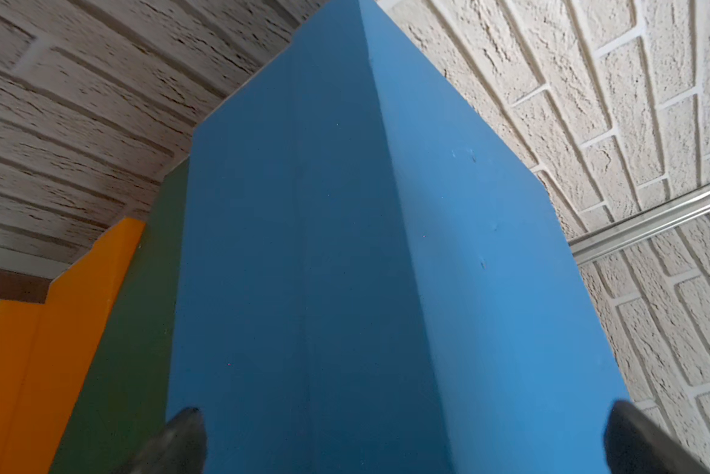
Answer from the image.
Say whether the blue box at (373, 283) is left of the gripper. Yes.
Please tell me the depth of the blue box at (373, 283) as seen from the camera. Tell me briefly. The camera is separated from the blue box at (373, 283) by 0.116 m.
